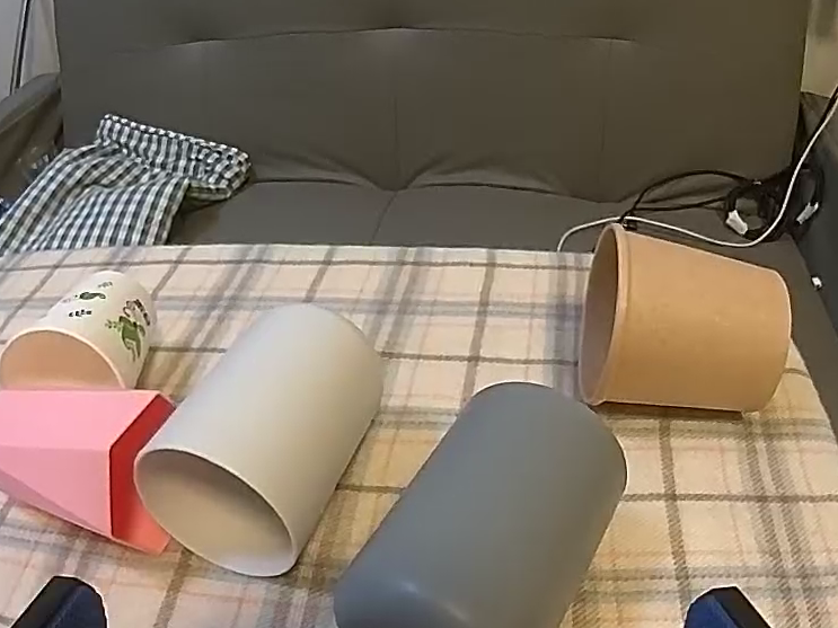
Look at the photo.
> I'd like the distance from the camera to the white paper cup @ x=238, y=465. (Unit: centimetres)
22.8
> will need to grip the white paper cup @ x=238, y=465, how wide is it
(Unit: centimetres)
6.6
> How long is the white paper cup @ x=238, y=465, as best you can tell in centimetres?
11.6
